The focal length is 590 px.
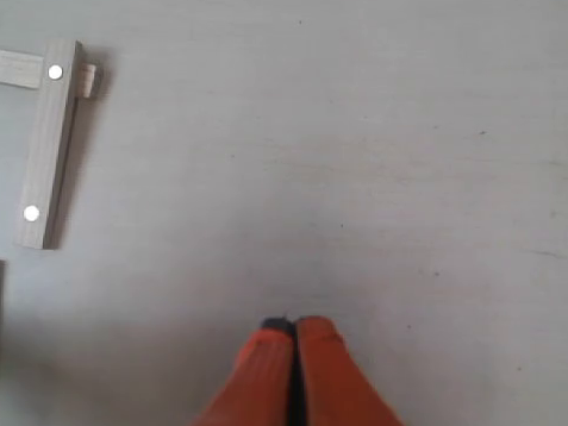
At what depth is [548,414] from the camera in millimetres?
252

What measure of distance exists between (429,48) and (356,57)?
3.5cm

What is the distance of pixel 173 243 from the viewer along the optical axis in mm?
298

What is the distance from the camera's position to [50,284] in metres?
0.31

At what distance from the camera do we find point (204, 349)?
287 mm

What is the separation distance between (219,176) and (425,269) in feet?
0.36

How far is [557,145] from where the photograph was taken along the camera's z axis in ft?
0.87

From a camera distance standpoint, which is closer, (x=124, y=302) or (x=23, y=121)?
(x=124, y=302)

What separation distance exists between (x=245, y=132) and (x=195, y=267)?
7.2 centimetres

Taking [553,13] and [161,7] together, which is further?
[161,7]

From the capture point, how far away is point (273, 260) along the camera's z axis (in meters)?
0.29

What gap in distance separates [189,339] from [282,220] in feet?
0.24

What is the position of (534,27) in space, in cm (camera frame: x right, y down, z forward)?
(11.8, -8.7, 27.4)

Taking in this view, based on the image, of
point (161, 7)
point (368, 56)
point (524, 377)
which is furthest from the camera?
point (161, 7)

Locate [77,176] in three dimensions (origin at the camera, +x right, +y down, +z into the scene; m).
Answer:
(-0.108, -0.019, 0.313)

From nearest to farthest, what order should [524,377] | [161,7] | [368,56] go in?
[524,377] → [368,56] → [161,7]

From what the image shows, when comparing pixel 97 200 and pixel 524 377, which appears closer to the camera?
pixel 524 377

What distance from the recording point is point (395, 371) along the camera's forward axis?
0.877ft

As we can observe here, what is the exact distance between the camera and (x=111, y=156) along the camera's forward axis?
31.1 centimetres

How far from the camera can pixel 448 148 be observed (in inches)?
10.82

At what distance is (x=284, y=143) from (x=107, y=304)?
0.12 metres

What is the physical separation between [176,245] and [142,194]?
3.3 centimetres

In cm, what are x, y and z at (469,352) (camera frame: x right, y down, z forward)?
(8.3, 6.2, 26.1)
